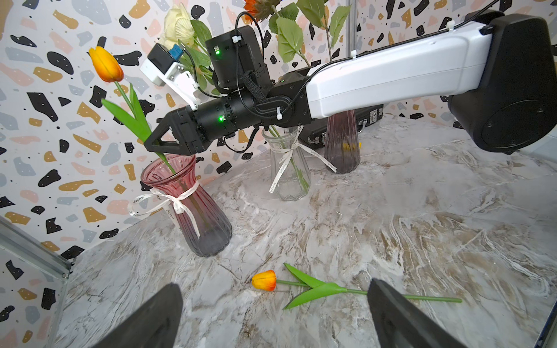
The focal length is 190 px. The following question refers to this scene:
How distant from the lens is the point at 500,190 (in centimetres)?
41.0

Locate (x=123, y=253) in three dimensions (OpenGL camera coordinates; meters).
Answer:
(-0.399, -0.177, -0.511)

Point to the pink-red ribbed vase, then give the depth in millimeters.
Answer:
(195,209), 382 millimeters

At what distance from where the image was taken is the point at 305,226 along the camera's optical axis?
1.469 feet

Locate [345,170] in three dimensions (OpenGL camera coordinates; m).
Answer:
(0.196, 0.027, -0.548)

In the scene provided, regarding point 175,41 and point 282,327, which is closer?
point 282,327

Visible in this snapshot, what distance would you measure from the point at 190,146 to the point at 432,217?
47.4cm

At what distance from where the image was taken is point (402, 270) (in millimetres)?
338

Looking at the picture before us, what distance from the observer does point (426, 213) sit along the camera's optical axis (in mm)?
408

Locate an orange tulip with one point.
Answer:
[105,65]

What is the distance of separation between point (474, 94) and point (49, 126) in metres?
0.74

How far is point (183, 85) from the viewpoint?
0.954 ft

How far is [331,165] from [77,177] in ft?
2.08

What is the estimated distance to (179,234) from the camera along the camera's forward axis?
1.699ft

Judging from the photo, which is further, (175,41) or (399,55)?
(175,41)

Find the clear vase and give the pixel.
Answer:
(288, 174)

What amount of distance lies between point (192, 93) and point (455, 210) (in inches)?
21.12

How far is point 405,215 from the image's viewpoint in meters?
0.41

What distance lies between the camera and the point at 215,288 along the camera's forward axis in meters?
0.39

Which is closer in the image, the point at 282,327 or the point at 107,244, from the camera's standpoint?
the point at 282,327
